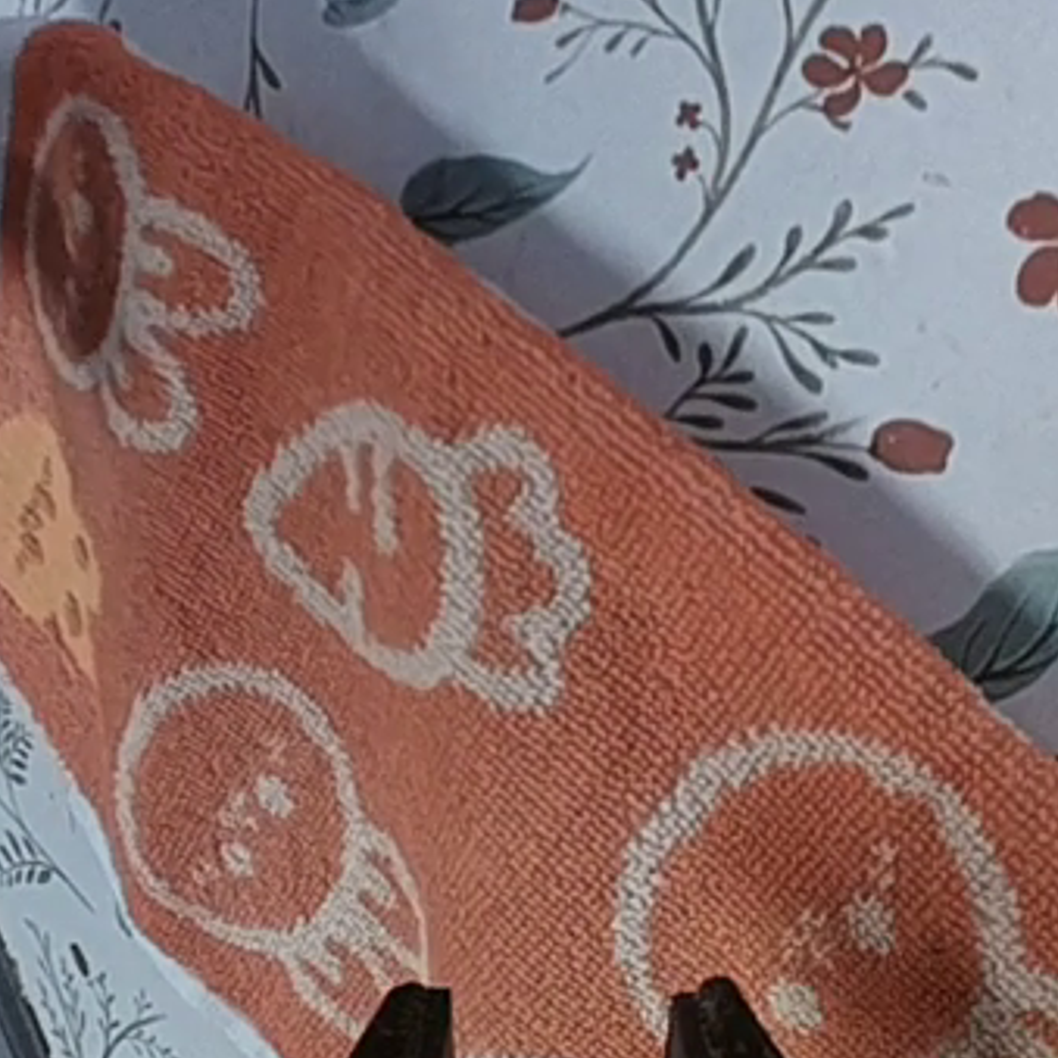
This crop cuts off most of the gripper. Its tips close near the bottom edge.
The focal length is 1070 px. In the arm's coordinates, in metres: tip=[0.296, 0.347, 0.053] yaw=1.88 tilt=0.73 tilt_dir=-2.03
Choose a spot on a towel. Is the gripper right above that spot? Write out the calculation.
Towel: at (426, 672)
Where the gripper would land: (674, 940)
Offset right in the picture ≈ -0.033 m
Offset up in the picture ≈ 0.031 m
Picture right, in the arm's axes = (cos(yaw), sin(yaw)) = (cos(1.88), sin(1.88)) = (-0.304, 0.953)
Picture up, in the arm's axes = (-sin(yaw), cos(yaw)) = (-0.953, -0.304)
Move = offset right * picture right + offset up * picture up = -0.033 * (-0.304, 0.953) + 0.031 * (-0.953, -0.304) = (-0.020, -0.041) m
Target = tip + move = (0.296, 0.347) + (-0.020, -0.041) = (0.276, 0.306) m
Distance to move = sqrt((-0.020)^2 + (-0.041)^2) = 0.046 m
Lined up (within 0.02 m)? 0.046 >= 0.02, so no
